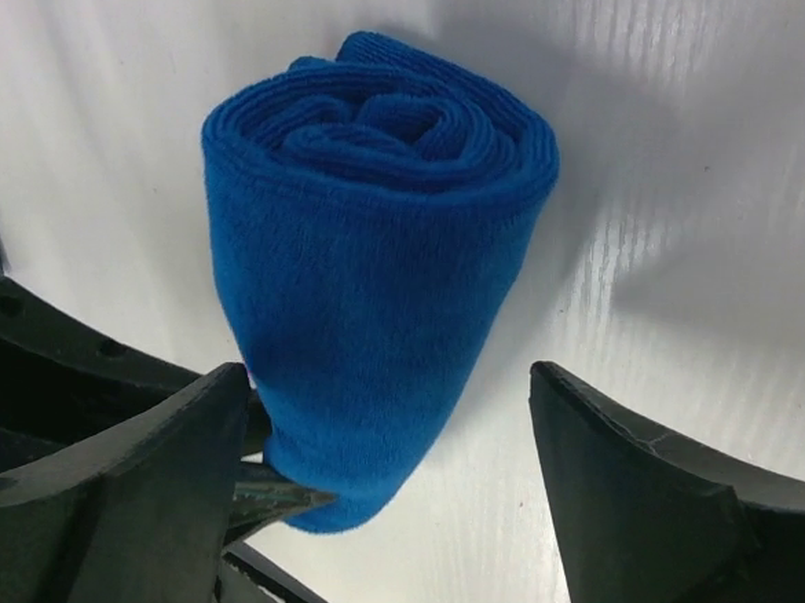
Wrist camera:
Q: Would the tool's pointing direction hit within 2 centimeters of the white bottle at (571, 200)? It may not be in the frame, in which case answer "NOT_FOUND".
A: NOT_FOUND
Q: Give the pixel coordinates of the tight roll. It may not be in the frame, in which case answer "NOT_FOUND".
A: (377, 278)
